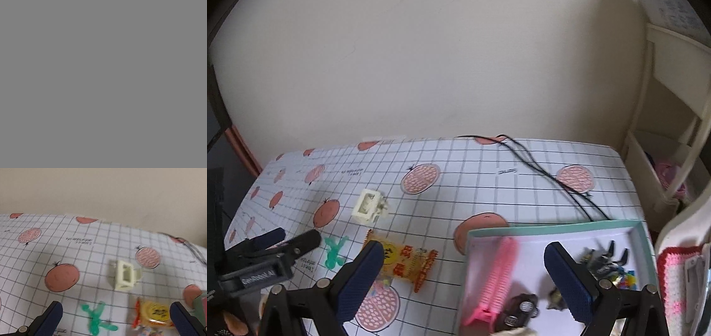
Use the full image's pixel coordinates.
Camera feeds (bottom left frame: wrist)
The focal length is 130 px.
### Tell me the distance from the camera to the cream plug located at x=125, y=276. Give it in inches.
8.6

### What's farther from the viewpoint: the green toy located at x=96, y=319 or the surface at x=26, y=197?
surface at x=26, y=197

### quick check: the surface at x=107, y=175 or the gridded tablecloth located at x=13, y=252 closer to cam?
gridded tablecloth located at x=13, y=252

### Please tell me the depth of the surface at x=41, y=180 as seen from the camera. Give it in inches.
14.3

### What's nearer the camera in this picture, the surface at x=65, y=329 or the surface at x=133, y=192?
surface at x=65, y=329

